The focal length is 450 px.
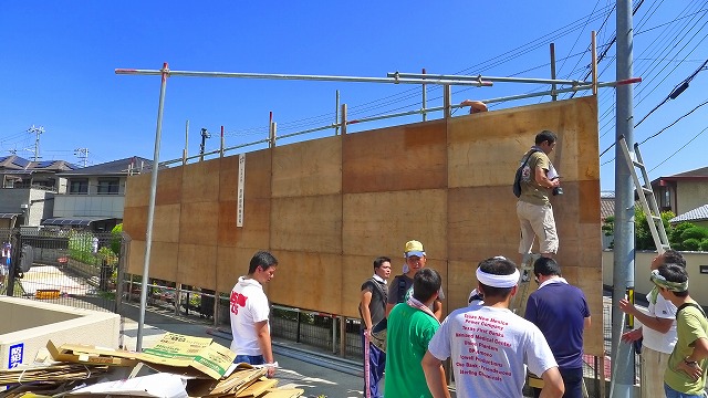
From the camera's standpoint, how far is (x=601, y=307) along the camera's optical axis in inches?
187

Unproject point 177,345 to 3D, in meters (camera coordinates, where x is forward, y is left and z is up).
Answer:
(3.24, 1.27, -1.05)

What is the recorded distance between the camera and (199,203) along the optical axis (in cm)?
1010

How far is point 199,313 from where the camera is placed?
1104cm

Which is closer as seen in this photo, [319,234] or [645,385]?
[645,385]

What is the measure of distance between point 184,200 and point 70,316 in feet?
18.2

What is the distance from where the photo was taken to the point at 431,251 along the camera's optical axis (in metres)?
5.91

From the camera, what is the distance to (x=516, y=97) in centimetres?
534

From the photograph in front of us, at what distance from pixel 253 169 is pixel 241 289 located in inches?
202

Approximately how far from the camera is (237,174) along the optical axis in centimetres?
912

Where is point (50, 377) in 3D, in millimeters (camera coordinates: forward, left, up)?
(3131, 2106, -1239)

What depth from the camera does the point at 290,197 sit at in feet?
26.0

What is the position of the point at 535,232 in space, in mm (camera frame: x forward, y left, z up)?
(4621, -1863, -345)

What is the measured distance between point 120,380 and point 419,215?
410 cm

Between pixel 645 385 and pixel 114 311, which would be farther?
pixel 114 311

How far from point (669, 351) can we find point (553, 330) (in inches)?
47.1

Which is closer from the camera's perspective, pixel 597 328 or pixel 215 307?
pixel 597 328

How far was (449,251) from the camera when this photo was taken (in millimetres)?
5754

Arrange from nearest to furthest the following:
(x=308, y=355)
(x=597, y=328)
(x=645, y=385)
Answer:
1. (x=645, y=385)
2. (x=597, y=328)
3. (x=308, y=355)

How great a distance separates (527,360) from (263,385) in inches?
77.6

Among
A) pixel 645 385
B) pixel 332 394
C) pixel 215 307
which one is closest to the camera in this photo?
pixel 645 385

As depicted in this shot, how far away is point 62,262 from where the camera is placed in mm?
12062

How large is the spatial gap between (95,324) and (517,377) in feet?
14.6
